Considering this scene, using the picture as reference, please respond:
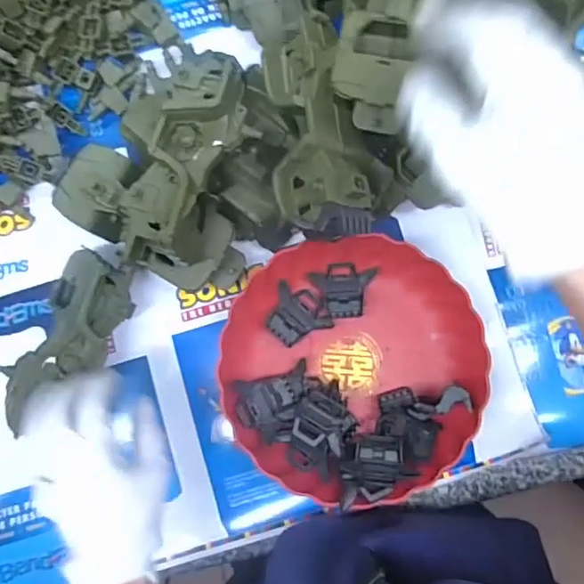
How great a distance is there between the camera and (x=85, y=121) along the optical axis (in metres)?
0.575

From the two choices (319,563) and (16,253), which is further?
(16,253)

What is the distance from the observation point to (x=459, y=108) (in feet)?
0.973

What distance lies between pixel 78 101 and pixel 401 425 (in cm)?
46.7

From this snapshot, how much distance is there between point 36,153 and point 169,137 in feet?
0.618

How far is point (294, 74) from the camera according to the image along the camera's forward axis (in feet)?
1.505

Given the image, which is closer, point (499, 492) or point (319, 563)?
point (319, 563)

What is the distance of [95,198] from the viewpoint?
49.2 cm

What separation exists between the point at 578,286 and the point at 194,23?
1.587ft

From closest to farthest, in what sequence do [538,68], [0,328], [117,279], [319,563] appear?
[538,68]
[319,563]
[117,279]
[0,328]

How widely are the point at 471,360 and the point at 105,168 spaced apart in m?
0.386

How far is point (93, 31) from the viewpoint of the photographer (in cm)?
55.7

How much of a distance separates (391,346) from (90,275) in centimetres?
29.7

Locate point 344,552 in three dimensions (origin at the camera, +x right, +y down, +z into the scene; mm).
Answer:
(39, 193, 400)

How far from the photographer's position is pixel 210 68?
0.457 m

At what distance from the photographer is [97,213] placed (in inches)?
20.00

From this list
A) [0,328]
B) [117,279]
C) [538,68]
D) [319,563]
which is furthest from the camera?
[0,328]

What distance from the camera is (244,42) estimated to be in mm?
583

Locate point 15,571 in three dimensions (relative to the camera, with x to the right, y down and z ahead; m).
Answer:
(-0.270, 0.273, 0.526)

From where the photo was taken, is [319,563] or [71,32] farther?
[71,32]

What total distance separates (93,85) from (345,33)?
28.9cm

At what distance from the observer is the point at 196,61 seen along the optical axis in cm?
45.9

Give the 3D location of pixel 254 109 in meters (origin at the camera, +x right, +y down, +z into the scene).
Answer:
(-0.036, -0.172, 0.508)
